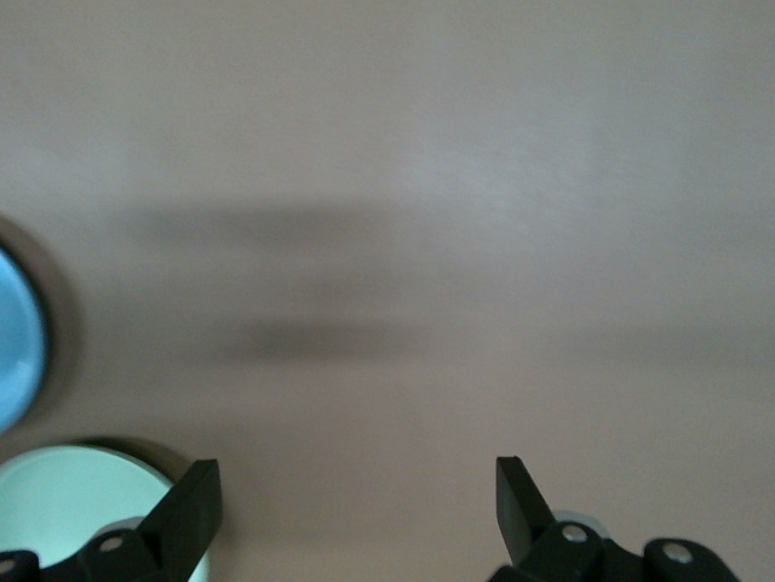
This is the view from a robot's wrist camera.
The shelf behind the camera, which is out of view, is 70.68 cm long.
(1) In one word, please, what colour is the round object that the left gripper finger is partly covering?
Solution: Mint
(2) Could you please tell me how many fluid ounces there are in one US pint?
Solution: 16 US fluid ounces
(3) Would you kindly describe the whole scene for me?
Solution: The view looks onto a plain, greyish-beige surface with soft reflections and blurry shadows. Two round objects, one blue and one pale green, are partly visible at the left. Two black gripper fingers with visible screws reach in from the bottom of the picture.
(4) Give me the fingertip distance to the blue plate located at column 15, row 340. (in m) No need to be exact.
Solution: 0.36
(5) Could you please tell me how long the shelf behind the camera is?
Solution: The shelf behind the camera is 70.68 cm long.
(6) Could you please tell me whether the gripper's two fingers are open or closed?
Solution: They are open.
